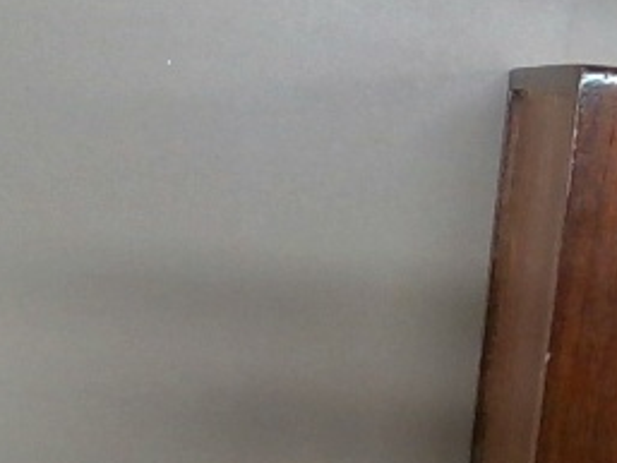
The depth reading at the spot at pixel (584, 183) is 34.5 cm.
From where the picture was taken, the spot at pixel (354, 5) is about 54.6 cm away.
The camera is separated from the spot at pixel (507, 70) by 54.5 cm.
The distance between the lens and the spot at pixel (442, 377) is 57.6 cm.
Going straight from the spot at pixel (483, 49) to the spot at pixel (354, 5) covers 8.0 cm.
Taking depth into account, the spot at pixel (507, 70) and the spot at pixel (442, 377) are 19.2 cm apart.
